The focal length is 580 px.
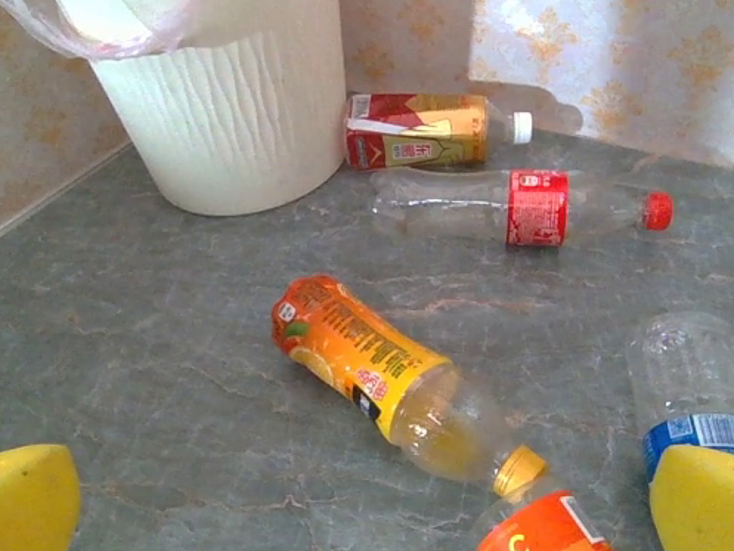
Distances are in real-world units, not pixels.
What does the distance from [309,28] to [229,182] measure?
157 millimetres

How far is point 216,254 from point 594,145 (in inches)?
15.51

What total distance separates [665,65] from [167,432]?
1.718 feet

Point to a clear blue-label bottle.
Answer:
[694,386]

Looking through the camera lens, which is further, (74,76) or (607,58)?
(74,76)

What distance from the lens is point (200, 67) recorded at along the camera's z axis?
17.65 inches

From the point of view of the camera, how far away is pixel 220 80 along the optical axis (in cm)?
46.1

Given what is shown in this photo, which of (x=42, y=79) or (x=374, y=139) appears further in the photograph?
(x=42, y=79)

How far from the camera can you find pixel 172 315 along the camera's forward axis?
1.604 ft

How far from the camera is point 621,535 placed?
12.90 inches

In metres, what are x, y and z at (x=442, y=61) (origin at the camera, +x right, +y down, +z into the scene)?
(0.085, -0.243, 0.647)

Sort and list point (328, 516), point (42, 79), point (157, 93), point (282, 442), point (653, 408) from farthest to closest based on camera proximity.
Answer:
point (42, 79) → point (157, 93) → point (282, 442) → point (328, 516) → point (653, 408)

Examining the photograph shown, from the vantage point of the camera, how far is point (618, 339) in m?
0.420

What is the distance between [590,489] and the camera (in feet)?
1.141

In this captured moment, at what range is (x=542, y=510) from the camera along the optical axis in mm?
282

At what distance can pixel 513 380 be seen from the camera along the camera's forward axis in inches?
16.00

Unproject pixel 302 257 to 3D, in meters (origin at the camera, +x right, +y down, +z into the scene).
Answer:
(-0.058, -0.016, 0.520)

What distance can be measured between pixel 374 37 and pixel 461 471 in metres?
0.526
